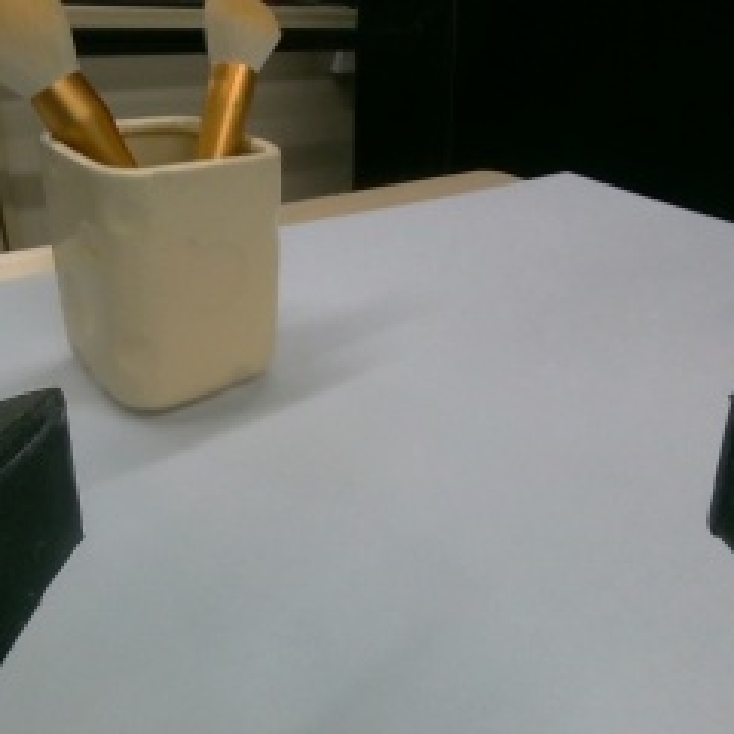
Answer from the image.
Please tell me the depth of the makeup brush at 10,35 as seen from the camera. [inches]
9.4

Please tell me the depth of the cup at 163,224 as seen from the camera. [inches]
9.7

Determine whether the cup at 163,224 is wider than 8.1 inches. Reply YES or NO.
NO

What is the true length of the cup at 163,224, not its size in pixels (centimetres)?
13.5

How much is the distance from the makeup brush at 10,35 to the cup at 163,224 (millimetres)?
86

